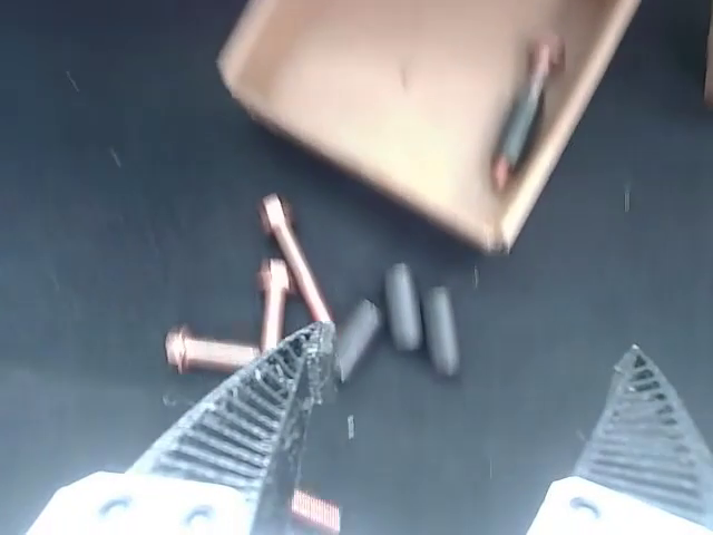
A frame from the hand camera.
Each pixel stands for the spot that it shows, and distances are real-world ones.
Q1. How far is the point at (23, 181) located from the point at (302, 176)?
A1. roughly 165 mm

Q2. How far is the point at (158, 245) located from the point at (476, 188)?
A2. roughly 178 mm

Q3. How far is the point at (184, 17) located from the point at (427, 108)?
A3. roughly 153 mm

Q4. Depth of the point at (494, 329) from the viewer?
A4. roughly 264 mm

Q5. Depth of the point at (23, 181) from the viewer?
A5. roughly 298 mm

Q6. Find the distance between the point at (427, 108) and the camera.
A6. roughly 275 mm

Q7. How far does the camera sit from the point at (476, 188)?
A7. roughly 267 mm

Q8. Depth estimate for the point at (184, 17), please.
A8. roughly 298 mm

